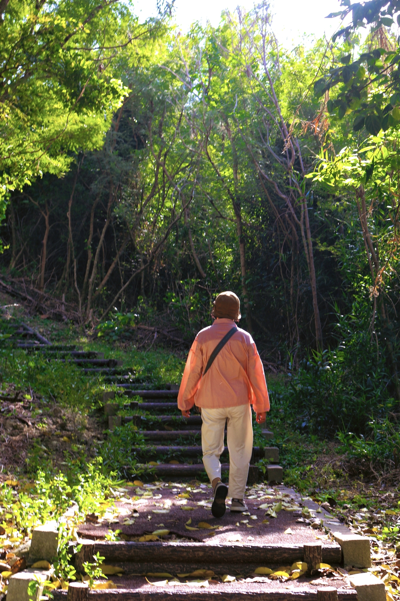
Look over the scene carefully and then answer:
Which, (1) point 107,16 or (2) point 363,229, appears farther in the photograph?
(1) point 107,16

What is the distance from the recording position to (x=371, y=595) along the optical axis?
2801 mm

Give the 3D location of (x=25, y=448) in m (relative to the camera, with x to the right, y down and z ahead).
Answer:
(-1.91, 1.62, 5.69)

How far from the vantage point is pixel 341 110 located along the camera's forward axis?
4340mm

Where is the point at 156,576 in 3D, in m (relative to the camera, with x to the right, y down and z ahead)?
(-0.26, 1.65, 3.10)

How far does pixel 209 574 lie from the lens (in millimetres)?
3111

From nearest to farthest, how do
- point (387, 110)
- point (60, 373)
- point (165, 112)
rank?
point (387, 110), point (60, 373), point (165, 112)

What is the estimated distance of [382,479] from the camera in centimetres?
538

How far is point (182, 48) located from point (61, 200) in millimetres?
6209

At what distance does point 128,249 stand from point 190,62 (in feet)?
18.8

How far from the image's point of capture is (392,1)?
12.1 ft

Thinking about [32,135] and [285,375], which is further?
[285,375]

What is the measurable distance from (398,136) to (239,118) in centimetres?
674

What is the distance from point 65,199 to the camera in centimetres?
1689

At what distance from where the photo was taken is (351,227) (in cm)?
816

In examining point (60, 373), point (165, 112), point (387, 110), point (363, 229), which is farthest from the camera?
point (165, 112)

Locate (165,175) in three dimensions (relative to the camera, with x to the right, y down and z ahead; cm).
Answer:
(-96, -349, 1446)

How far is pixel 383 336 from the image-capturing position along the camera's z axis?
716 cm

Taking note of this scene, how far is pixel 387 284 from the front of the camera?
7.32 meters

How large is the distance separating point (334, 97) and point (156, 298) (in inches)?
365

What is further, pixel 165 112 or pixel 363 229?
pixel 165 112

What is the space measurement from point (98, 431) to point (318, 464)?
9.11ft

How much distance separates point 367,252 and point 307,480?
3347 millimetres
